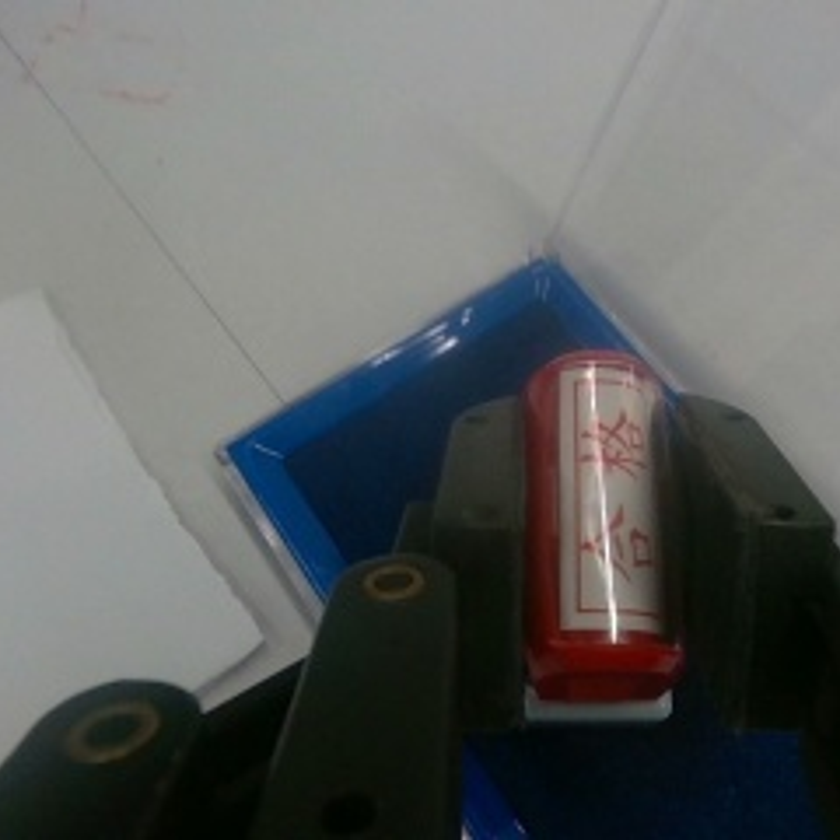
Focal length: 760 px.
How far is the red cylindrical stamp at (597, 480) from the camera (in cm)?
9.3
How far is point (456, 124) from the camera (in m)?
0.210
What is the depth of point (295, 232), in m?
0.193
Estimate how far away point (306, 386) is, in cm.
17.5
